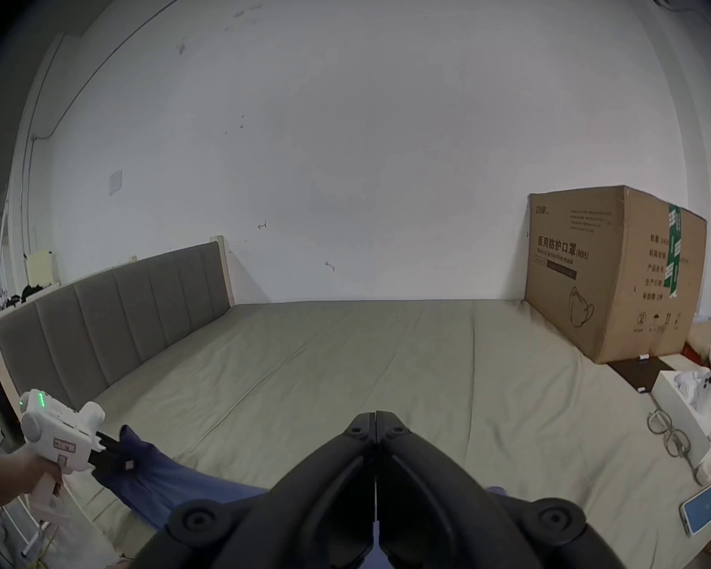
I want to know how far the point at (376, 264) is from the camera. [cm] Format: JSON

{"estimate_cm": 115.5}

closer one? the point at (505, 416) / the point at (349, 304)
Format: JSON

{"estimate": "point at (505, 416)"}

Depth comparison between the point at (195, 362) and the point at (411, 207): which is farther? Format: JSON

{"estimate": "point at (411, 207)"}

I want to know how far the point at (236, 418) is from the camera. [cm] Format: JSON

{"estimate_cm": 45.6}

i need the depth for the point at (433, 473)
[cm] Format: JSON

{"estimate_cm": 5.8}

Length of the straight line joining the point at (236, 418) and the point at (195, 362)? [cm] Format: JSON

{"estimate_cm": 36.3}

